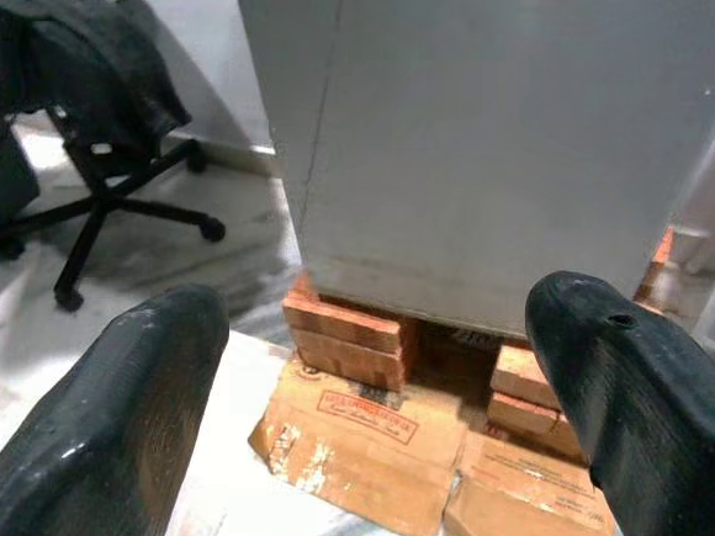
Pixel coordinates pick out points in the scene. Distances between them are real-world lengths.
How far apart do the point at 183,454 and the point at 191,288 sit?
0.099 feet

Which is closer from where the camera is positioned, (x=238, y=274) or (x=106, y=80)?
(x=106, y=80)

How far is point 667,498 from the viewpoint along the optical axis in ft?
0.210

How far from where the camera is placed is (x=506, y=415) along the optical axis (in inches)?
31.11

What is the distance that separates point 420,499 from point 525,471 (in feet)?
0.569

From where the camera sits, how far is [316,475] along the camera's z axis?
0.826 meters

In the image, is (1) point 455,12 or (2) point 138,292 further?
(2) point 138,292

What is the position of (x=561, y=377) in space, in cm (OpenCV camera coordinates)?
(3.7, 2.0, 9.0)

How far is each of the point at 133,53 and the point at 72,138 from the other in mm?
241

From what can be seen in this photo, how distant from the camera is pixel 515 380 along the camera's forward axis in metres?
0.719

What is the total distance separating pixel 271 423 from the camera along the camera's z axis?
0.885 m

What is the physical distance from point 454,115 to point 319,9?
0.169 m

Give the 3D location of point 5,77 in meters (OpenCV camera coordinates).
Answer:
(-0.586, -0.318, 0.829)

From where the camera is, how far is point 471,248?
64.0cm

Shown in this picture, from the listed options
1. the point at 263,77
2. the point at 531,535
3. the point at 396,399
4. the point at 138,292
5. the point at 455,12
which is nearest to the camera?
the point at 455,12

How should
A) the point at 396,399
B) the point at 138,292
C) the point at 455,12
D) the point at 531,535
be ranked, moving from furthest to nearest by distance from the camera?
the point at 138,292
the point at 396,399
the point at 531,535
the point at 455,12

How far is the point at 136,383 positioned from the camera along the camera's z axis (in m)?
0.064

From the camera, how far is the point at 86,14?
85.9 centimetres

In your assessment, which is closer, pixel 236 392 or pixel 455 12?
pixel 455 12

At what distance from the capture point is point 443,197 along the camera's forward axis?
601 millimetres

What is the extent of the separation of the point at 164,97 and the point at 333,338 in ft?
1.820

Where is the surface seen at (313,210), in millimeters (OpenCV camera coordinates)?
(-62, -83, 716)

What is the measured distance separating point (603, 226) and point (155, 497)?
57.0cm
